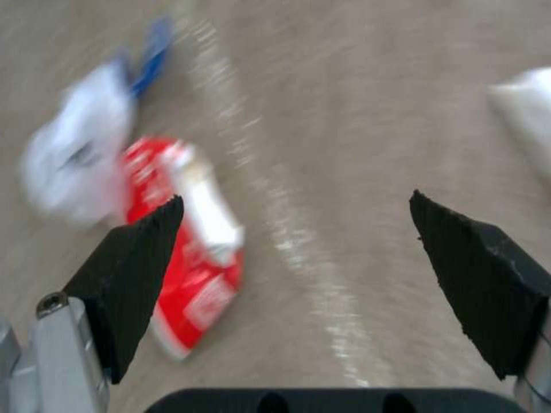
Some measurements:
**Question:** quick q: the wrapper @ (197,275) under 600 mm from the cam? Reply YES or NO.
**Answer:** YES

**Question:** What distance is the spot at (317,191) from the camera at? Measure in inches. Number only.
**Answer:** 12.1

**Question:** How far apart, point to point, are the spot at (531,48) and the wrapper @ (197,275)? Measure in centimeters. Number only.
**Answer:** 46.4

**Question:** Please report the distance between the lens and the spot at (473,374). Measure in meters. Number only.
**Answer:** 0.285

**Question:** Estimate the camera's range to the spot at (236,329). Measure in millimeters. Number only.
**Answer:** 273

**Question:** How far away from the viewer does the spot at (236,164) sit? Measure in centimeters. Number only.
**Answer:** 30.4

